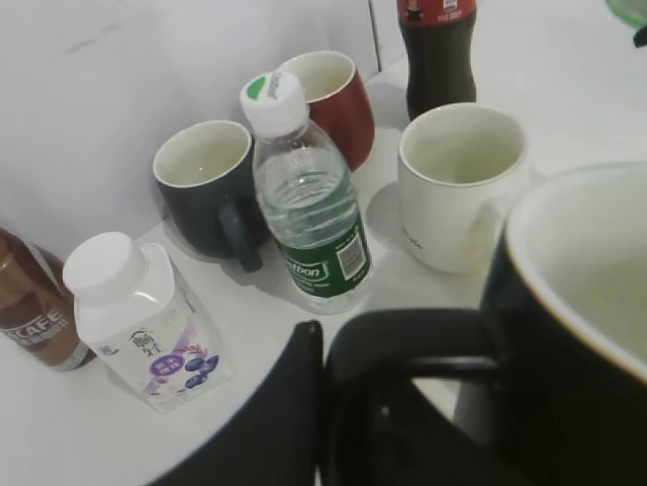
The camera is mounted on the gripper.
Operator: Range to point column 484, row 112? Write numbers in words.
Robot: thirty-four centimetres
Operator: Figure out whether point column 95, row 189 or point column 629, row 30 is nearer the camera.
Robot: point column 95, row 189
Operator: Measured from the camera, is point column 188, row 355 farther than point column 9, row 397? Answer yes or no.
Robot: no
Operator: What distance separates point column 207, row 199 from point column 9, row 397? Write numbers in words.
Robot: twenty-one centimetres
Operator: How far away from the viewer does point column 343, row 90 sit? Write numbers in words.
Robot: forty centimetres
